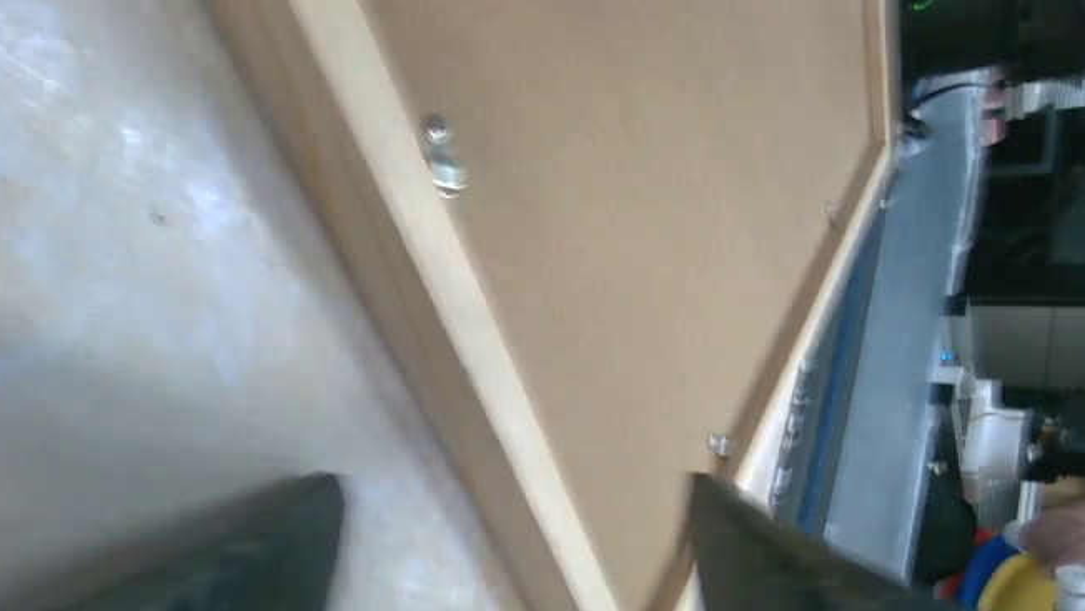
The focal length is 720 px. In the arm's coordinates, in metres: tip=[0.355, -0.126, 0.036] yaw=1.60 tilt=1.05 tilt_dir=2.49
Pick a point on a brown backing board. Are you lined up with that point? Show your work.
Brown backing board: at (471, 342)
Where the gripper would land if lowered straight down: (403, 468)
Error right in the picture ≈ 0.006 m
Error up in the picture ≈ 0.031 m
Picture right, in the arm's axes = (cos(yaw), sin(yaw)) = (cos(1.60), sin(1.60)) = (-0.029, 1.000)
Picture up, in the arm's axes = (-sin(yaw), cos(yaw)) = (-1.000, -0.029)
Move = error right × picture right + error up × picture up = 0.006 × (-0.029, 1.000) + 0.031 × (-1.000, -0.029) = (-0.031, 0.005) m
New position = tip + move = (0.355, -0.126) + (-0.031, 0.005) = (0.324, -0.121) m
Length of the move = √((-0.031)² + 0.005²) = 0.031 m
Lined up (within 0.02 m)? 0.031 ≥ 0.02, so no
